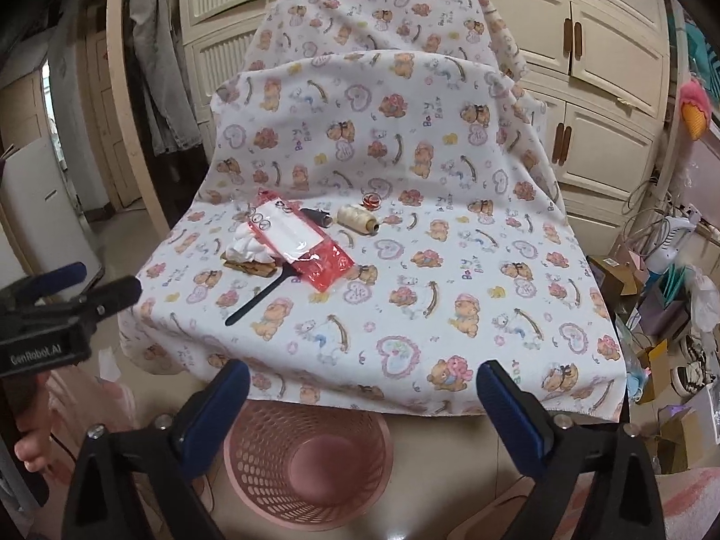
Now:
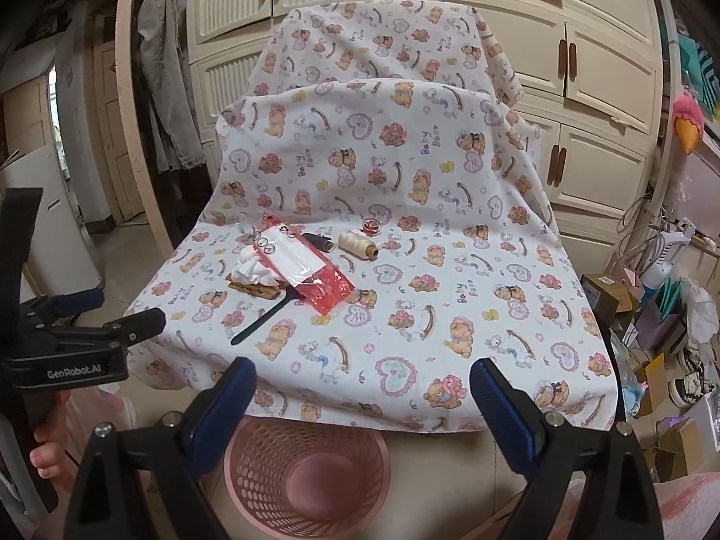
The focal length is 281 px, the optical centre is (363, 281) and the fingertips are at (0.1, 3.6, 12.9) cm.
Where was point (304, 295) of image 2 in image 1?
[301, 271]
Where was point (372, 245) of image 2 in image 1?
[372, 220]
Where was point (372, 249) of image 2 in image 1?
[372, 223]
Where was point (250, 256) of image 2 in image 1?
[245, 233]
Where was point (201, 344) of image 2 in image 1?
[196, 326]
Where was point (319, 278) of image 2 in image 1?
[316, 253]
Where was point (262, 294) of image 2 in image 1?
[257, 272]
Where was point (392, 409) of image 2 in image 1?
[394, 392]
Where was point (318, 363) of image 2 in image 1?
[316, 343]
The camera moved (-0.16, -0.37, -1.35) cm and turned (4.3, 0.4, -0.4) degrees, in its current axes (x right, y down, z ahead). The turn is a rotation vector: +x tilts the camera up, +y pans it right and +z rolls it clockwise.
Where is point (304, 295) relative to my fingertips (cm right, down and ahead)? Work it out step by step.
Match in image 1: (301, 271)
Lens distortion: small
Without the rotation = (301, 271) rotated by (-4.3, -0.4, 0.4) degrees = (299, 292)
Shift in x = 299 - 304 = -5 px, too small to triangulate
Estimated depth ≈ 27.5 cm
Right of the camera = (x - centre x) · depth / focal length = (304 - 363) · 27.5 / 281 = -5.8 cm
Down from the camera = (y - centre y) · depth / focal length = (295 - 281) · 27.5 / 281 = 1.4 cm
Offset = (right, down, depth) - fingertips = (-5.8, 1.4, 27.5) - (0.1, 3.6, 12.9) = (-5.9, -2.2, 14.6) cm
Would the fingertips close on that exact spot? no
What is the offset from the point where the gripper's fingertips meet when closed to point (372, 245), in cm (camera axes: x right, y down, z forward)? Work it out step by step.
Match in image 1: (372, 220)
Lens distortion: small
Without the rotation = (372, 220) rotated by (-4.3, -0.4, 0.4) degrees = (370, 242)
Shift in y = 242 - 245 = -3 px, too small to triangulate
Estimated depth ≈ 33.0 cm
Right of the camera = (x - centre x) · depth / focal length = (372 - 363) · 33.0 / 281 = 1.1 cm
Down from the camera = (y - centre y) · depth / focal length = (245 - 281) · 33.0 / 281 = -4.2 cm
Offset = (right, down, depth) - fingertips = (1.1, -4.2, 33.0) - (0.1, 3.6, 12.9) = (1.0, -7.8, 20.1) cm
Would the fingertips close on that exact spot? no
